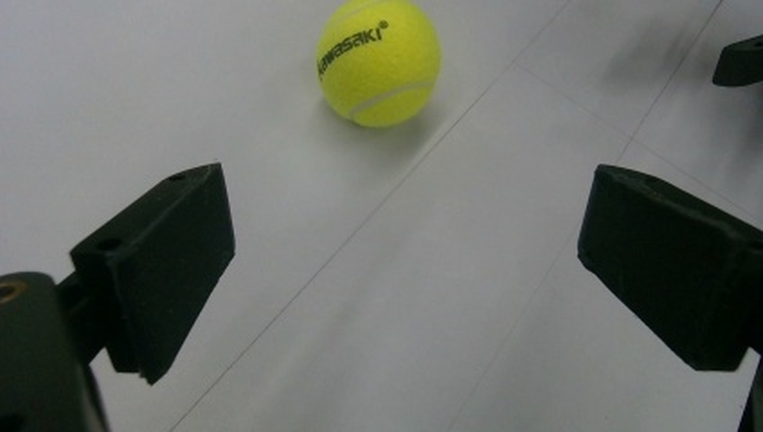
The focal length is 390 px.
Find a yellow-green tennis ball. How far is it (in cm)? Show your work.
Position in the image: (377, 56)
Opposite edges: (317, 63), (439, 63)
Span in the image = 439 − 317 = 122 px
Physical span ≈ 6.2 cm
Depth = focal length × physical span / span in the image = 390 × 6.2 / 122 = 19.8 cm
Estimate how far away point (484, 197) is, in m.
0.23
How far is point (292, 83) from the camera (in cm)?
24.3
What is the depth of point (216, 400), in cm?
16.7
